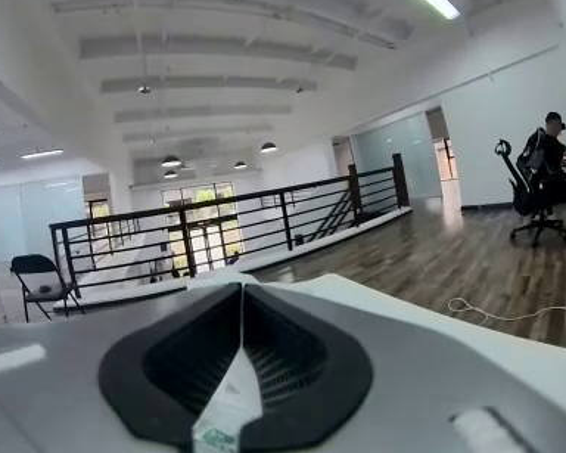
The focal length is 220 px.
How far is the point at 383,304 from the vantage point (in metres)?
0.450

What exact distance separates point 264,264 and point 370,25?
13.389 ft

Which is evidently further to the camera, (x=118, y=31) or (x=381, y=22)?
(x=381, y=22)

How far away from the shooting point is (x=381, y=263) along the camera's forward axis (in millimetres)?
2490

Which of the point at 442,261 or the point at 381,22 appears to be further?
the point at 381,22

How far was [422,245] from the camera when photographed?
8.630 ft

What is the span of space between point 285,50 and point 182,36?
1929 millimetres

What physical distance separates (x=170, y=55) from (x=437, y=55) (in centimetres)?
468.6

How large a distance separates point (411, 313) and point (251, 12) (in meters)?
3.233

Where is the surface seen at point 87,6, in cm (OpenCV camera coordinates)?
(-199.1, -219.2, 101.4)

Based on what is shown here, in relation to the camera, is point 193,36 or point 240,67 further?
point 240,67

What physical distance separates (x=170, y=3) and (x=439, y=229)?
14.813ft

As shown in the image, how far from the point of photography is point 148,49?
2223mm

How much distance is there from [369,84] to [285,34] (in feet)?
7.537

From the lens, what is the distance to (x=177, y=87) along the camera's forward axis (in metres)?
3.589

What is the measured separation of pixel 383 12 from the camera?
238.3cm

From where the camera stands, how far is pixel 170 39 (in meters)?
2.297

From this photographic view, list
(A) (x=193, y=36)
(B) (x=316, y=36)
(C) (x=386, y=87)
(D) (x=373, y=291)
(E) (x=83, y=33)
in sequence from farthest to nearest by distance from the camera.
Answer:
(C) (x=386, y=87) > (B) (x=316, y=36) > (A) (x=193, y=36) > (E) (x=83, y=33) > (D) (x=373, y=291)

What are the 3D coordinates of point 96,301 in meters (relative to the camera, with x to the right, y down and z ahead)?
(-1.987, 0.949, 1.965)

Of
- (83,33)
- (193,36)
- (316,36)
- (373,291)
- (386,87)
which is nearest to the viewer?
(373,291)

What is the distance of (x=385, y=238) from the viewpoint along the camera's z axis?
328.2cm

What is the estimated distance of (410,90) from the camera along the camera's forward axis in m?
3.566

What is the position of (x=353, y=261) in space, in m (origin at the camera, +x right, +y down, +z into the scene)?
(0.841, 0.437, 2.728)
